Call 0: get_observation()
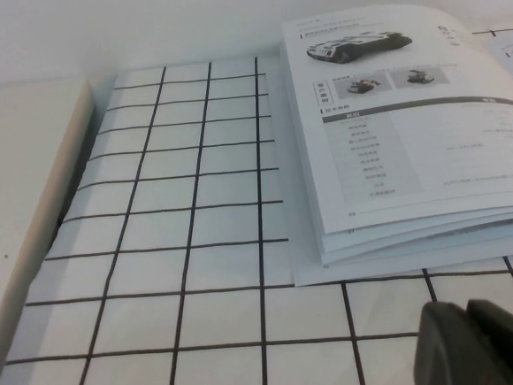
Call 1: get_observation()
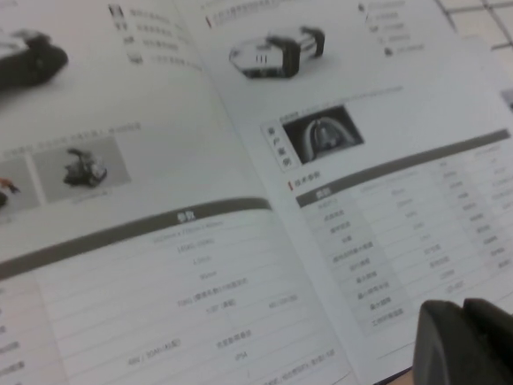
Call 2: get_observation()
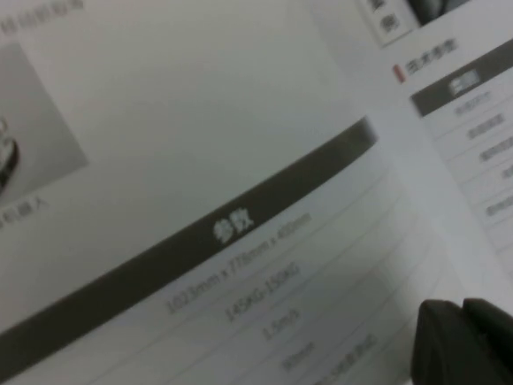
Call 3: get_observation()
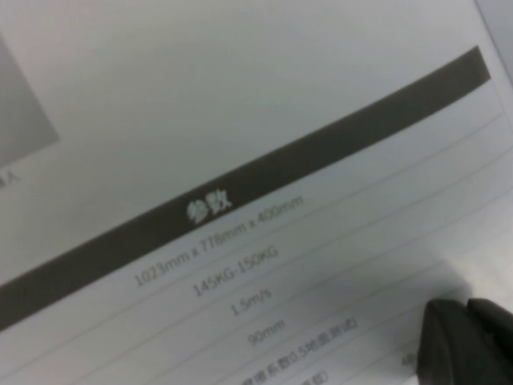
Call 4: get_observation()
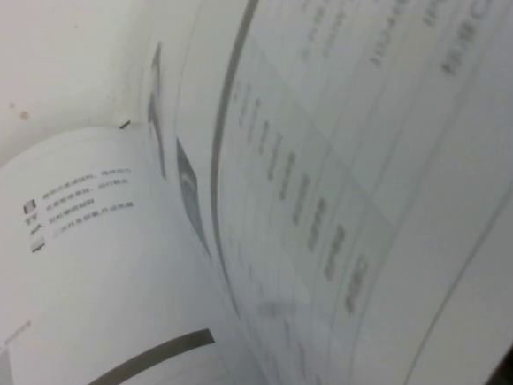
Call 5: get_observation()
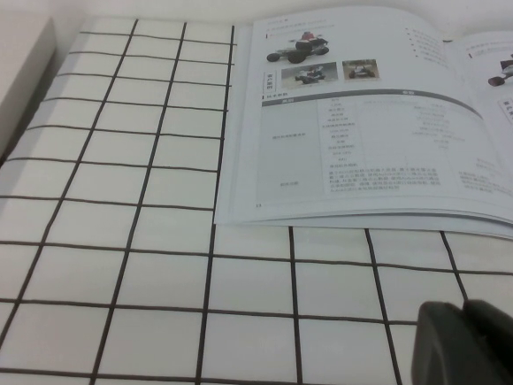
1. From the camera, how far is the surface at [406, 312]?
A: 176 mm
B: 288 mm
B: 288 mm
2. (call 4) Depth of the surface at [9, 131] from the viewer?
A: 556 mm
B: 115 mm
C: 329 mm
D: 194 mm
C: 329 mm
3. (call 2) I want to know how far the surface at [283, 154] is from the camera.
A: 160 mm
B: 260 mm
A: 160 mm
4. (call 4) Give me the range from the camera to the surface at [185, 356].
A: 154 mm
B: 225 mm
B: 225 mm
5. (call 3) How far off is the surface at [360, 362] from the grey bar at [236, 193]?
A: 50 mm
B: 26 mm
A: 50 mm
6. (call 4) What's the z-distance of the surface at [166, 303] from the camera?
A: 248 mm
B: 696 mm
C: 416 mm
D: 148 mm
A: 248 mm
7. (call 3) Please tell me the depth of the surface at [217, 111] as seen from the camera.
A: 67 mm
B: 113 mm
B: 113 mm
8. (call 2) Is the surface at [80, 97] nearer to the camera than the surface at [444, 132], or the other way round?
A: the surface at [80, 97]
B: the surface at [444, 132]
A: the surface at [80, 97]
